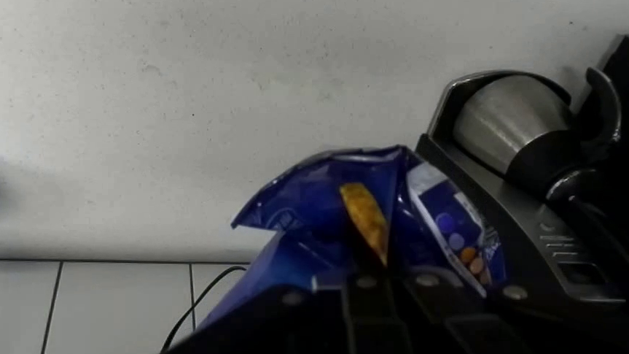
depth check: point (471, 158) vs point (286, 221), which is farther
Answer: Point (471, 158)
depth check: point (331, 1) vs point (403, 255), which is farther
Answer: Point (331, 1)
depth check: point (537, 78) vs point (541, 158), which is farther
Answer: Point (537, 78)
